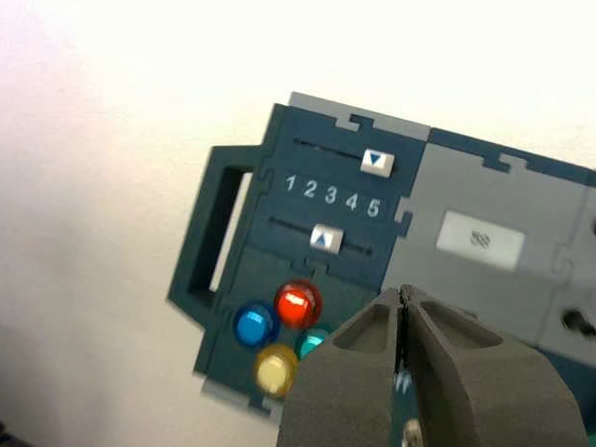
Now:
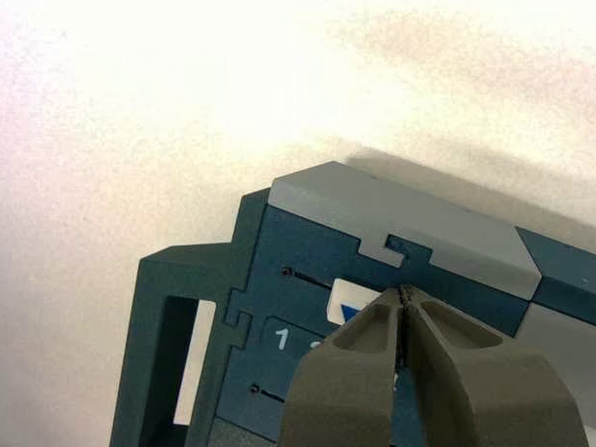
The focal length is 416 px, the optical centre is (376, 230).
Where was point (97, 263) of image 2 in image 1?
[161, 212]
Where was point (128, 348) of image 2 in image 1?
[196, 204]
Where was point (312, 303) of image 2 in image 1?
[308, 157]
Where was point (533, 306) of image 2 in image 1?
[428, 144]
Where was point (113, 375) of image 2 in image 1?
[158, 301]
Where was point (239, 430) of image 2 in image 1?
[260, 251]
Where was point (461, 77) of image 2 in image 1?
[402, 72]
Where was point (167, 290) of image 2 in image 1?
[225, 163]
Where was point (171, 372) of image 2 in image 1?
[217, 234]
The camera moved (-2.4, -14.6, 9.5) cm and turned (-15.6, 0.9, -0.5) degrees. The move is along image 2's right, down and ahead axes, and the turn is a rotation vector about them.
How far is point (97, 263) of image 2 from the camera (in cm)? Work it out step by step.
Match in image 1: (161, 212)
Lens distortion: small
Without the rotation = (161, 212) rotated by (15.6, -0.9, 0.5) degrees = (142, 91)
Shift in y = 91 - 263 = -172 px
Pixels from centre = 91 - 230 = -139 px
Depth = (focal length * move down - pixels from centre * move ahead) / shift = (416 * (-14.6) - (-139) * 9.5) / (-172) = (-6073.6 - (-1320.5)) / (-172) = -4753.1 / (-172) = 27.6 cm
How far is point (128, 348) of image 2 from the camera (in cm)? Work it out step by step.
Match in image 1: (196, 204)
Lens distortion: small
Without the rotation = (196, 204) rotated by (15.6, -0.9, 0.5) degrees = (178, 83)
Shift in y = 83 - 348 = -265 px
Pixels from centre = 83 - 230 = -147 px
Depth = (focal length * move down - pixels from centre * move ahead) / shift = (416 * (-14.6) - (-147) * 9.5) / (-265) = (-6073.6 - (-1396.5)) / (-265) = -4677.1 / (-265) = 17.6 cm
